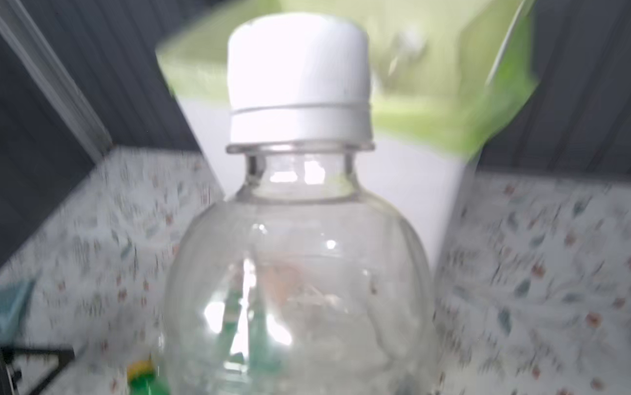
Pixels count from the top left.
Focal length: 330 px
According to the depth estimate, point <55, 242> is 62.2 cm from the camera.
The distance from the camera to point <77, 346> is 46.9 cm.
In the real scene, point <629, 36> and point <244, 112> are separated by 57.9 cm, point to point.
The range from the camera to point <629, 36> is 43.7 cm.
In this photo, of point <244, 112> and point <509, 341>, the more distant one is point <509, 341>.
